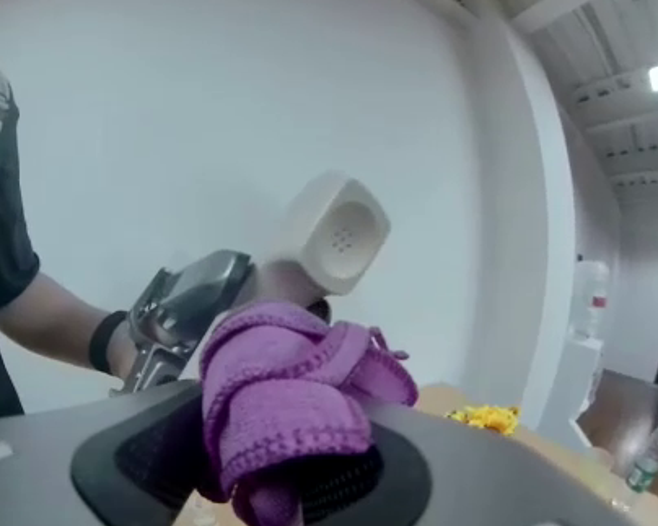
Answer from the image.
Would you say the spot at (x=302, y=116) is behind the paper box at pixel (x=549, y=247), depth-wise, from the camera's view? This photo doesn't show any paper box.
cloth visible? Yes.
